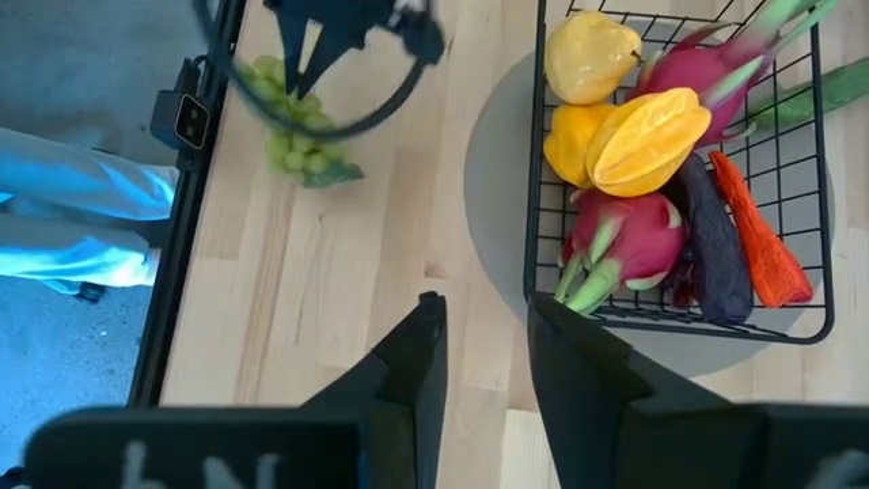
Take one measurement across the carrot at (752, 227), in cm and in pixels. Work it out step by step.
Actual size ≈ 14.2 cm
Edges: (714, 150), (790, 302)
Size in pixels = √((790 − 714)² + (302 − 150)²) = 170 px
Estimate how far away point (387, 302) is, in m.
0.431
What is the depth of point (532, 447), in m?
0.411
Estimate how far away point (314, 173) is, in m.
0.424
